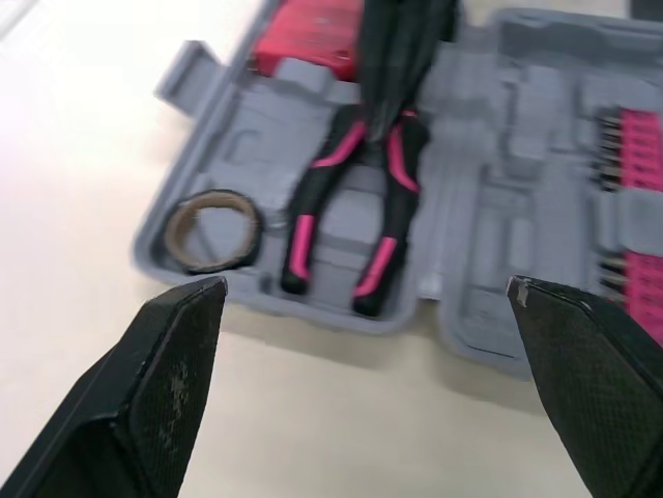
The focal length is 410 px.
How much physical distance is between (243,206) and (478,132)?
11.2 cm

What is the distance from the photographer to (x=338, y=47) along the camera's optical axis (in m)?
0.213

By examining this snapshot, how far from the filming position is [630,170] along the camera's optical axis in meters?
0.175

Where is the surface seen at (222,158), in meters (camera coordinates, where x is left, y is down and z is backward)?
(0.055, -0.045, -0.198)

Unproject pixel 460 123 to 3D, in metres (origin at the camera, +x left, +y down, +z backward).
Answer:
(-0.060, -0.060, -0.193)

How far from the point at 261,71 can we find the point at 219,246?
109 mm

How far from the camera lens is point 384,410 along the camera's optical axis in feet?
0.498

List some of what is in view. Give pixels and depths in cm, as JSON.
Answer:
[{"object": "red block", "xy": [312, 31], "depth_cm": 21.9}]

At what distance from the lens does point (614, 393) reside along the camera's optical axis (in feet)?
0.210

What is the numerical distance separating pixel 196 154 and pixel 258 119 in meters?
0.037

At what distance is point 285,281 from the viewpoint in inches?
6.43

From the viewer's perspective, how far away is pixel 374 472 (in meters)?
0.144

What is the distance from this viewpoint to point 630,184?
0.172 m

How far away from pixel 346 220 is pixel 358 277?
2.7cm

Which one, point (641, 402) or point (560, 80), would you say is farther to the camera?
point (560, 80)

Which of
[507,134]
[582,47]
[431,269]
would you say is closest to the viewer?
[431,269]

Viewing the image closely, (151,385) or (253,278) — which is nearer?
(151,385)

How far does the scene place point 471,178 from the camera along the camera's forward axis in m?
0.178
